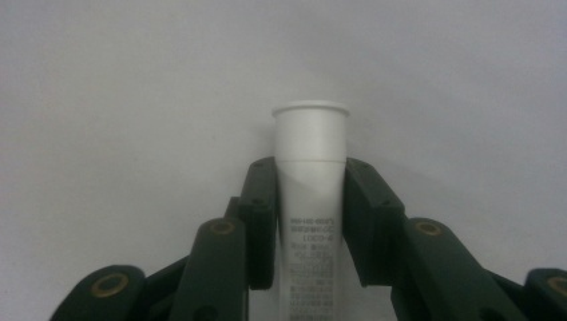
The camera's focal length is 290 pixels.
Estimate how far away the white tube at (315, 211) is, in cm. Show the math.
True span: about 1.6 cm
Edge pixels: (281, 211), (341, 211)
Span in pixels = 341 - 281 = 60 px
Depth = focal length * true span / span in pixels = 290 * 1.6 / 60 = 7.7 cm
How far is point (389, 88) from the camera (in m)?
0.118
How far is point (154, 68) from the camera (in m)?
0.124
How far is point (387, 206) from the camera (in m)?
0.068
